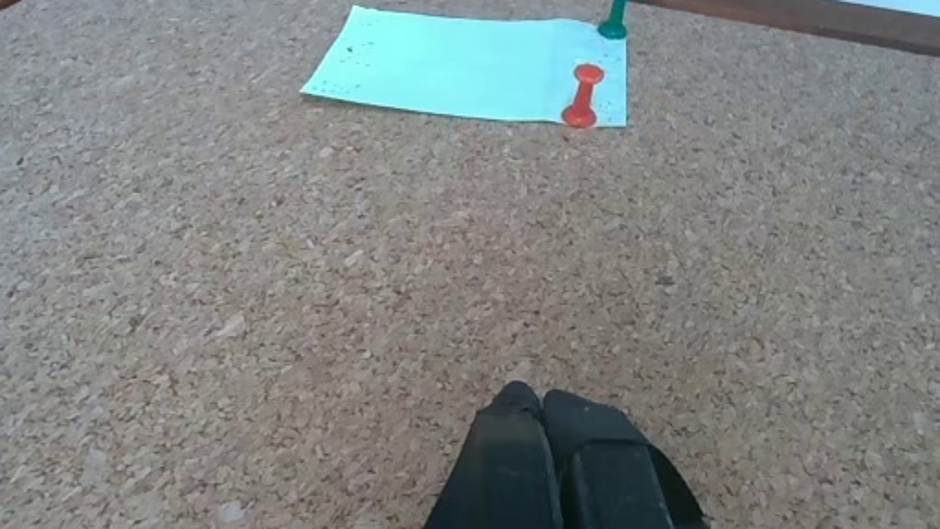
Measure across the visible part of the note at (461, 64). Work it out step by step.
Actual size ≈ 7.6 cm
Opposite edges: (325, 56), (624, 75)
Size in pixels = sqrt((624 - 325)^2 + (75 - 56)^2) = 300 px
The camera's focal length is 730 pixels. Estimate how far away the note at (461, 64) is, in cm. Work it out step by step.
Distance = focal length * actual size / size in pixels = 730 * 7.6 / 300 = 18.5 cm
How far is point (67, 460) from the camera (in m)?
0.10
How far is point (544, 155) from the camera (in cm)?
15.6
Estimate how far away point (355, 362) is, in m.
0.12
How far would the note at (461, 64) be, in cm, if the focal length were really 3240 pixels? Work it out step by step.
Distance = focal length * actual size / size in pixels = 3240 * 7.6 / 300 = 82.1 cm
